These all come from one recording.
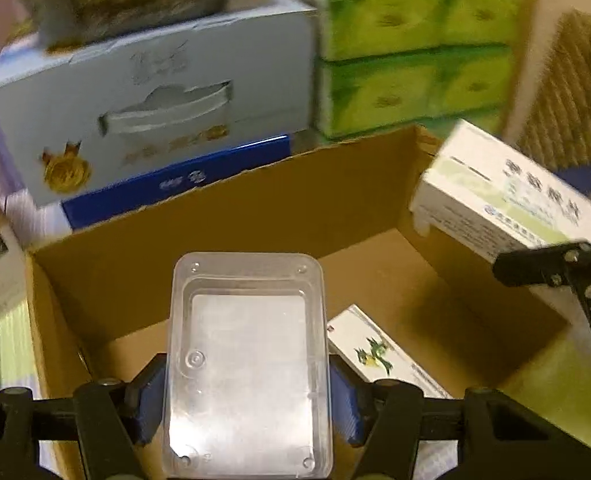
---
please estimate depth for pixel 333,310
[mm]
377 millimetres

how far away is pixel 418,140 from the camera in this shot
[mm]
362 millimetres

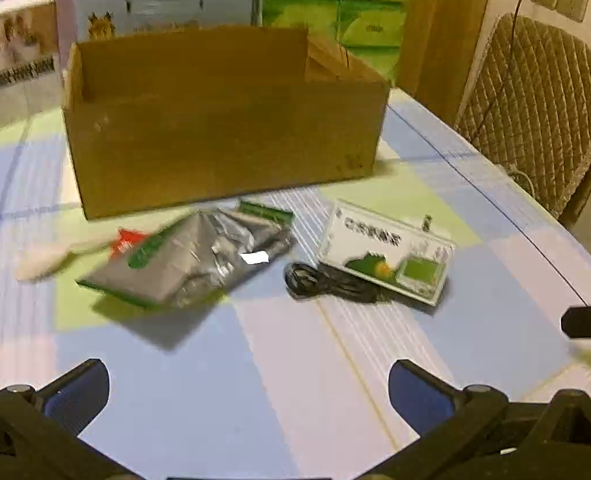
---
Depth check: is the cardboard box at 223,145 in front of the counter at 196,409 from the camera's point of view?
Nope

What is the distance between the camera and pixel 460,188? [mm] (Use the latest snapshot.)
541 millimetres

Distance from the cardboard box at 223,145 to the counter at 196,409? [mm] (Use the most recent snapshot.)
251 millimetres

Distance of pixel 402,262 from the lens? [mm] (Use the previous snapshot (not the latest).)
421 millimetres

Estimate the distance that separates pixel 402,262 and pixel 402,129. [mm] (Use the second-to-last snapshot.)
136 millimetres

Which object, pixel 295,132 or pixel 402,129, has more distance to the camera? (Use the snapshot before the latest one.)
Pixel 295,132

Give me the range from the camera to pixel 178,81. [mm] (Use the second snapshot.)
550 millimetres

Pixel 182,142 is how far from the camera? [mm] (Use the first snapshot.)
357 millimetres

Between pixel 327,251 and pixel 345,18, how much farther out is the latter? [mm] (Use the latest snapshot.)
268 millimetres

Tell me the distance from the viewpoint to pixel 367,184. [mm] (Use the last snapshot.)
516 millimetres

